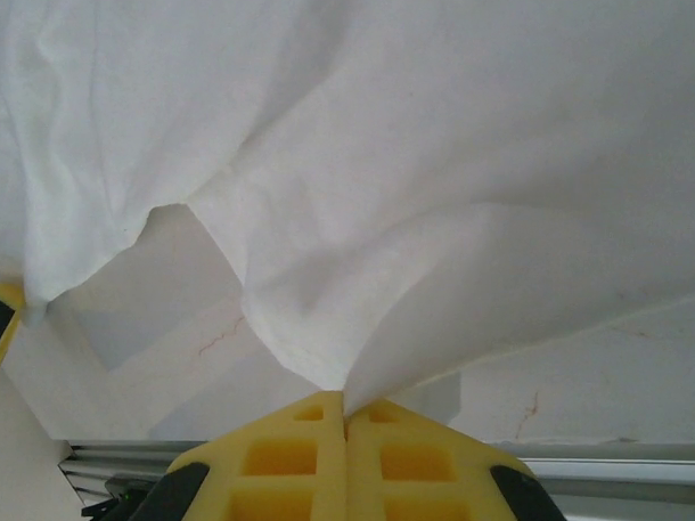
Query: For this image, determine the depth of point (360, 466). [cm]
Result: 6.4 cm
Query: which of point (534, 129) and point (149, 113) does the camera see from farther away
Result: point (149, 113)
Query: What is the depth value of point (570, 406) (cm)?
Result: 14.2 cm
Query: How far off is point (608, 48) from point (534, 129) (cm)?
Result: 2.3 cm
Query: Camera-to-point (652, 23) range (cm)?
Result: 9.3 cm
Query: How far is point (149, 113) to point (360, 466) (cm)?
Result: 17.3 cm
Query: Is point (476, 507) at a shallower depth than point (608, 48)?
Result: yes
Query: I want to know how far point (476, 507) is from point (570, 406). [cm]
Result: 10.3 cm
